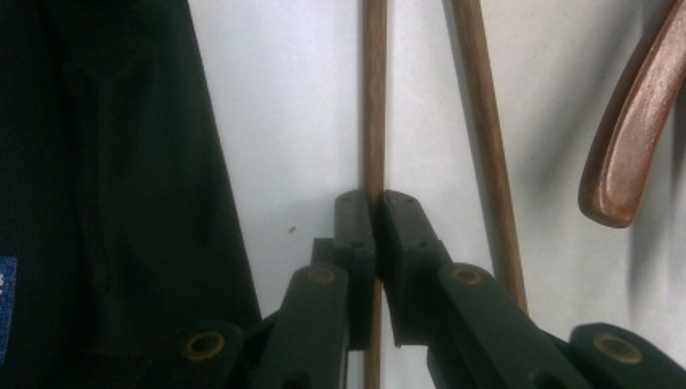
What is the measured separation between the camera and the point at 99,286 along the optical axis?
14.8cm

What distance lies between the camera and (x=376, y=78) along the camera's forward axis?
0.103 meters

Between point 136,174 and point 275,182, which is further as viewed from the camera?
point 136,174

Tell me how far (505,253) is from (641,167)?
0.042m

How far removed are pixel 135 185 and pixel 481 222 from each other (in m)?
0.132

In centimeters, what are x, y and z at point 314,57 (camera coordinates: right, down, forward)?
(-0.8, -4.0, 10.2)

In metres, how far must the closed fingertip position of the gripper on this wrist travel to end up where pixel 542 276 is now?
0.061

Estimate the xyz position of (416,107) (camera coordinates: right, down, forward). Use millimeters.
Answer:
(22, -26, 106)

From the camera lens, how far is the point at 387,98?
0.343ft

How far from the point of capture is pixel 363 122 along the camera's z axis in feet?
0.346

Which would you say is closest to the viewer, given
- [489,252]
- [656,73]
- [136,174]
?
[656,73]

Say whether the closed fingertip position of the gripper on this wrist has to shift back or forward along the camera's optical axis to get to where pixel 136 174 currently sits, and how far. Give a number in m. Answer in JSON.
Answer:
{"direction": "forward", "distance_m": 0.029}

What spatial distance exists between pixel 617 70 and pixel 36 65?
0.203 m

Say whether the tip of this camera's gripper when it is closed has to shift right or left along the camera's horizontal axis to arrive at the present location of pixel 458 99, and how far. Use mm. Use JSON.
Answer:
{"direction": "right", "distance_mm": 26}

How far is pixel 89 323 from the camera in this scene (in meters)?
0.150

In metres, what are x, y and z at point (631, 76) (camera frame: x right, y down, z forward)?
(0.074, -0.030, 0.090)

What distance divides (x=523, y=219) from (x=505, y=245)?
0.010 metres

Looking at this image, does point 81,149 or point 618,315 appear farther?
point 81,149

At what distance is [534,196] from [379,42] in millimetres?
68

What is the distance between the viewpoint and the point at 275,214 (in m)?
0.108

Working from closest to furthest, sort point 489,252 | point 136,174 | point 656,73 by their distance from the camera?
point 656,73 → point 489,252 → point 136,174

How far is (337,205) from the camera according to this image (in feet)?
0.325

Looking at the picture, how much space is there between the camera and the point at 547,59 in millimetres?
105

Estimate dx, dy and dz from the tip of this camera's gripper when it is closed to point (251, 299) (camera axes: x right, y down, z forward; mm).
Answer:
(-38, 27, 0)

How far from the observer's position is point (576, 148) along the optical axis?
0.360ft

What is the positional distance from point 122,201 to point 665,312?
0.204m

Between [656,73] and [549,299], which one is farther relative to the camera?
[549,299]
